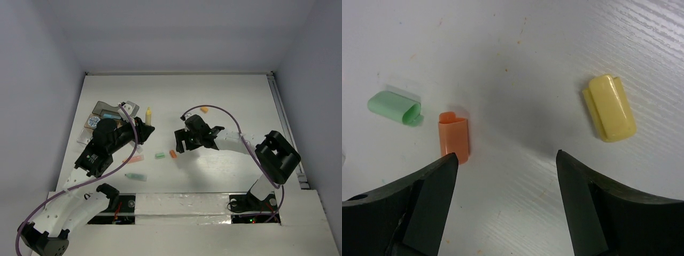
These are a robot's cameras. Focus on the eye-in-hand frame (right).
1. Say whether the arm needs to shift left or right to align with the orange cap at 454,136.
Left
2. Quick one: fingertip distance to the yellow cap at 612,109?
Approximately 7.6 cm
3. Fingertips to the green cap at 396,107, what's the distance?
Approximately 10.7 cm
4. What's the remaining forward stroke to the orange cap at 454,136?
Approximately 2.4 cm
